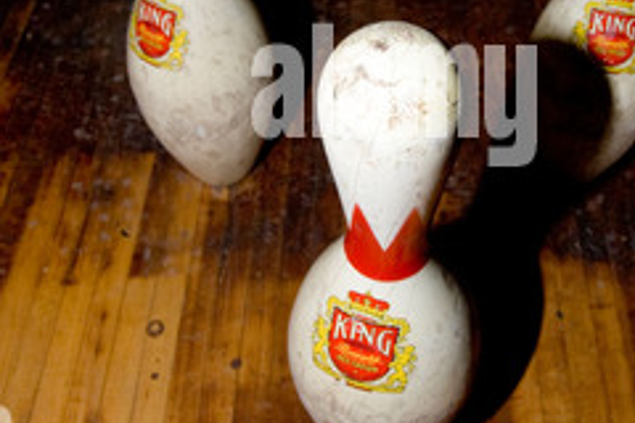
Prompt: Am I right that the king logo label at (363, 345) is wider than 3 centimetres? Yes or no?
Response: yes

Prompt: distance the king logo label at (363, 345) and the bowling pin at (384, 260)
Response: around 6 centimetres

